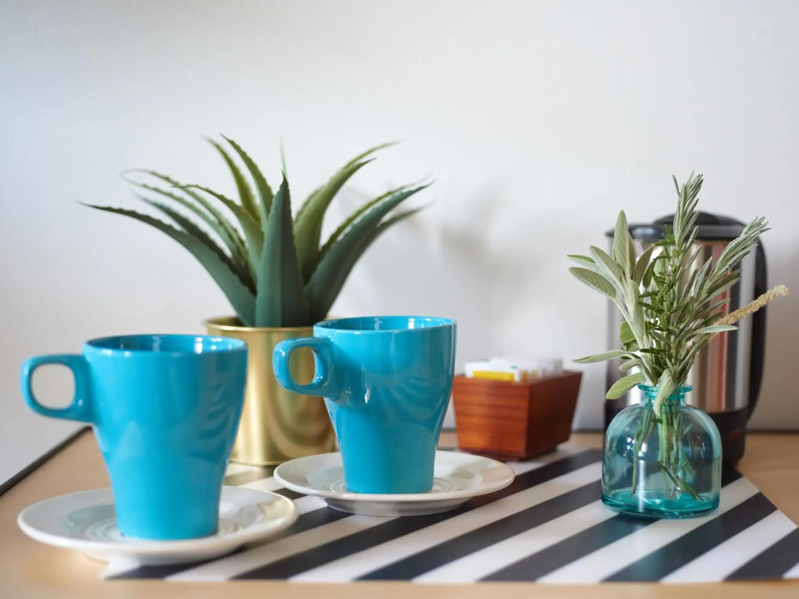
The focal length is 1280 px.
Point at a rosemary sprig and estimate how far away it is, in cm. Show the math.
Location: (665, 296)
Edges: (618, 397), (701, 177)
Size in the image = sqrt((701 - 618)^2 + (397 - 177)^2) = 235 px
Physical size: about 15.1 cm
Depth = focal length * physical size / size in the image = 1280 * 15.1 / 235 = 82.2 cm
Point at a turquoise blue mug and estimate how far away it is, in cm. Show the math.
Location: (157, 423)
Edges: (123, 337), (202, 535)
Size in the image = sqrt((202 - 123)^2 + (535 - 337)^2) = 213 px
Physical size: about 11.9 cm
Depth = focal length * physical size / size in the image = 1280 * 11.9 / 213 = 71.5 cm
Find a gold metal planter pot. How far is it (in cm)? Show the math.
Location: (272, 403)
Edges: (236, 319), (294, 457)
Size in the image = sqrt((294 - 236)^2 + (457 - 319)^2) = 150 px
Physical size: about 10.9 cm
Depth = focal length * physical size / size in the image = 1280 * 10.9 / 150 = 93.0 cm
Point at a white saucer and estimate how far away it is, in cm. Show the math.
Location: (110, 543)
Edges: (21, 527), (297, 516)
Size in the image = sqrt((297 - 21)^2 + (527 - 516)^2) = 276 px
Physical size: about 15.8 cm
Depth = focal length * physical size / size in the image = 1280 * 15.8 / 276 = 73.3 cm
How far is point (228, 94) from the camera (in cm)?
108.4
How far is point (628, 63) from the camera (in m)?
1.08
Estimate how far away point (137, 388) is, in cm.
70.2
